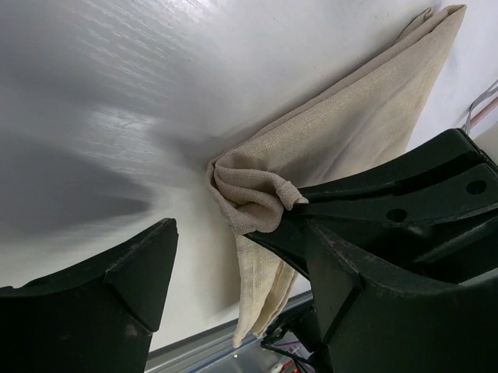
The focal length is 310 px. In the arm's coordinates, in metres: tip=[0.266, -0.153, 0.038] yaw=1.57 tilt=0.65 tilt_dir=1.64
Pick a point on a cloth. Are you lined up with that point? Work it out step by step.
Cloth: at (355, 127)
Going straight down, the gripper lands at: (202, 183)
Error right in the picture ≈ 0.113 m
Error up in the picture ≈ -0.006 m (as if seen from straight overhead; perspective puts the point's pixel above the landing spot)
Picture right, in the arm's axes = (cos(yaw), sin(yaw)) = (cos(1.57), sin(1.57)) = (0.001, 1.000)
Picture up, in the arm's axes = (-sin(yaw), cos(yaw)) = (-1.000, 0.001)
Move = error right × picture right + error up × picture up = 0.113 × (0.001, 1.000) + (-0.006) × (-1.000, 0.001) = (0.006, 0.113) m
New position = tip + move = (0.266, -0.153) + (0.006, 0.113) = (0.272, -0.040) m
Length of the move = √(0.006² + 0.113²) = 0.113 m
Lined up (within 0.02 m)? 0.113 ≥ 0.02, so no
